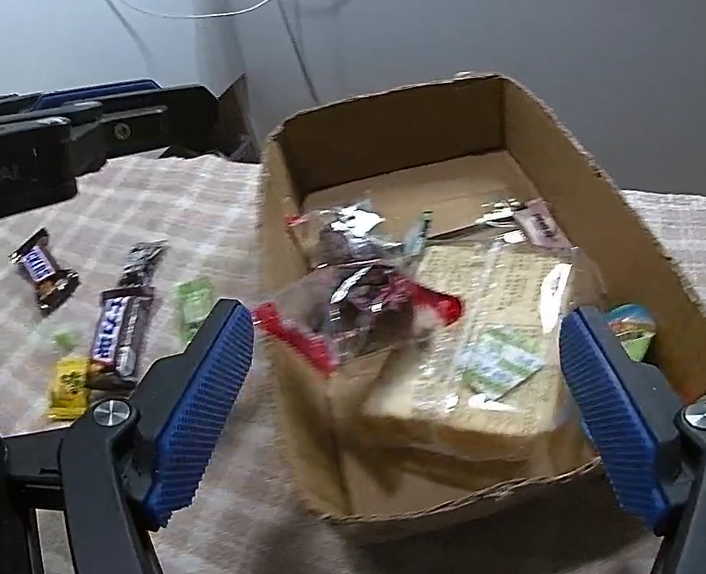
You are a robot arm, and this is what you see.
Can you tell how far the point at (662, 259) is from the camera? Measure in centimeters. 19.7 cm.
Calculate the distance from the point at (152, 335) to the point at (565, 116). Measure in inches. The distance is about 24.4 in.
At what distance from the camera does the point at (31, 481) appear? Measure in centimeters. 7.1 cm.
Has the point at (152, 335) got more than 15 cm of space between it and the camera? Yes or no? Yes
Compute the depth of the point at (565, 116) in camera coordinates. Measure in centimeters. It's roughly 66.3 cm from the lens.
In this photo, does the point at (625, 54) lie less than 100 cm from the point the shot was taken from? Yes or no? Yes
